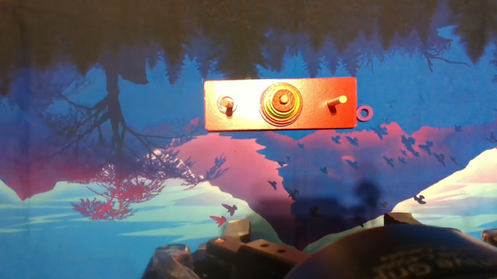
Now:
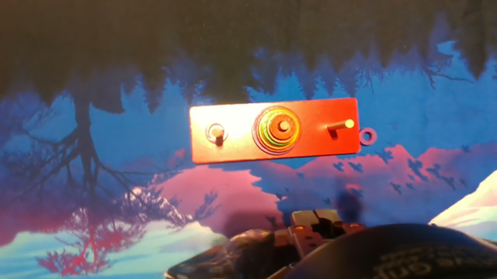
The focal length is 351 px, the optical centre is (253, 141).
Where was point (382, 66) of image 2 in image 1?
[383, 48]
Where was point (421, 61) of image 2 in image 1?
[421, 44]
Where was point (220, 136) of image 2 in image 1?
[230, 107]
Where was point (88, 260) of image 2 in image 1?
[114, 207]
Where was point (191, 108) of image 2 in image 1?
[205, 82]
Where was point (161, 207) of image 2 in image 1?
[177, 167]
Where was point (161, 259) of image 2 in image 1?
[176, 210]
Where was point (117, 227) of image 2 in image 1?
[140, 181]
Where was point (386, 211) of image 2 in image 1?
[378, 181]
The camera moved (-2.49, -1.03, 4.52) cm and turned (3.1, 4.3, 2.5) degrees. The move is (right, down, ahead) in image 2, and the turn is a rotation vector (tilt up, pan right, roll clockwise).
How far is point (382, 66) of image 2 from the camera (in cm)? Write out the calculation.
Match in image 1: (383, 48)
Lens distortion: small
With the camera's turn undone = (383, 48) rotated by (-3.1, -4.3, -2.5) degrees = (349, 65)
Shift in x = 349 − 382 = -33 px
Pixels from centre = 349 − 253 = 96 px
Depth = (focal length × move right − pixels from centre × move ahead) ÷ shift = (351 × (-2.49) − 96 × 4.52) ÷ (-33) = (-873.99 − 433.92) ÷ (-33) = -1307.91 ÷ (-33) = 39.6 cm
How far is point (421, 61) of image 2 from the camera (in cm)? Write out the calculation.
Match in image 1: (421, 44)
Lens distortion: small
With the camera's turn undone = (421, 44) rotated by (-3.1, -4.3, -2.5) degrees = (384, 61)
Shift in x = 384 − 421 = -37 px
Pixels from centre = 384 − 253 = 131 px
Depth = (focal length × move right − pixels from centre × move ahead) ÷ shift = (351 × (-2.49) − 131 × 4.52) ÷ (-37) = (-873.99 − 592.12) ÷ (-37) = -1466.11 ÷ (-37) = 39.6 cm
